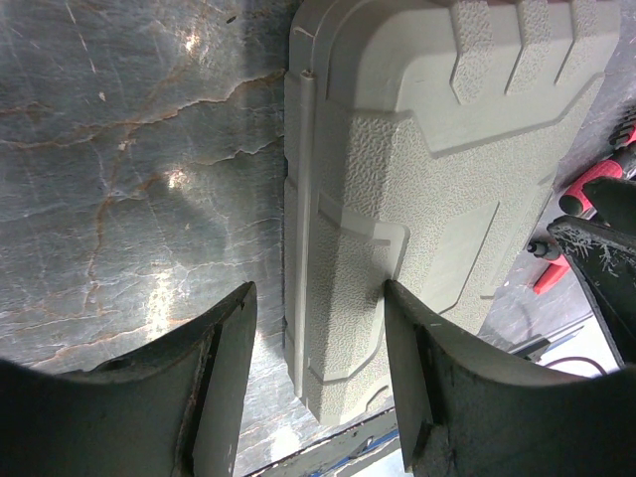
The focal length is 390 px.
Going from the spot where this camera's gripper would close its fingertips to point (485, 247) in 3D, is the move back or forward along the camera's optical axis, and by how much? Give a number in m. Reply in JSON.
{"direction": "forward", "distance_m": 0.023}

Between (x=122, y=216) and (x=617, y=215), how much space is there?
0.238 meters

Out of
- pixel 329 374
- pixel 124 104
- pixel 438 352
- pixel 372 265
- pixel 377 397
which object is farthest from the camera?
pixel 377 397

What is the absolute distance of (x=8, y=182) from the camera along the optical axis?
4.00 inches

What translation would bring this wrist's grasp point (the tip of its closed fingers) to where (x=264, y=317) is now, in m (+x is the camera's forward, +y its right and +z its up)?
(0.045, -0.027, -0.019)

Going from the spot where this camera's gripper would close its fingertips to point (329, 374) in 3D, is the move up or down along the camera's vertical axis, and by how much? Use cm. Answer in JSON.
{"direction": "down", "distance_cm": 3.9}

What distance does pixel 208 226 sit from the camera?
144 mm

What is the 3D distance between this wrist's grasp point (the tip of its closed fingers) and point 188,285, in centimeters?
5.3

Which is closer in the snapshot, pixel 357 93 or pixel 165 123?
pixel 357 93

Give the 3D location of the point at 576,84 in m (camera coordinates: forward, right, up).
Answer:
(0.134, 0.088, 0.054)

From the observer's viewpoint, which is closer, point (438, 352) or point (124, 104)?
point (438, 352)

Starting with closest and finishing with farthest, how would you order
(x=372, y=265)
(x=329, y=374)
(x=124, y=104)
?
(x=124, y=104) → (x=372, y=265) → (x=329, y=374)

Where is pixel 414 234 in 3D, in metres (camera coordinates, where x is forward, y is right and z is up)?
(0.132, 0.031, 0.002)

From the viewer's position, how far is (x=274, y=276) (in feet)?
0.592

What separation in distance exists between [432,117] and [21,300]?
0.136m

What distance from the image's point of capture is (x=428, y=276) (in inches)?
6.24

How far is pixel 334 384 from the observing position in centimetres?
17.4

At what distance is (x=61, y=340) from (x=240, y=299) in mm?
73

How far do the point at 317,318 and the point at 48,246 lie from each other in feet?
0.305

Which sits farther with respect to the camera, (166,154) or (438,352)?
(166,154)

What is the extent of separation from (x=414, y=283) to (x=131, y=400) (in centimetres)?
12.1

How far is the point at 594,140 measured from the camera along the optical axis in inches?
11.41

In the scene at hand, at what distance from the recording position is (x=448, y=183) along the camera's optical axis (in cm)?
12.5

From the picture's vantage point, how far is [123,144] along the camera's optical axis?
112 mm

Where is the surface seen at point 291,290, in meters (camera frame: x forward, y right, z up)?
(0.166, -0.014, -0.022)

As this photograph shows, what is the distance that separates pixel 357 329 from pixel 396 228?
4.9cm

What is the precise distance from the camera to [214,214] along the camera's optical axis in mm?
143
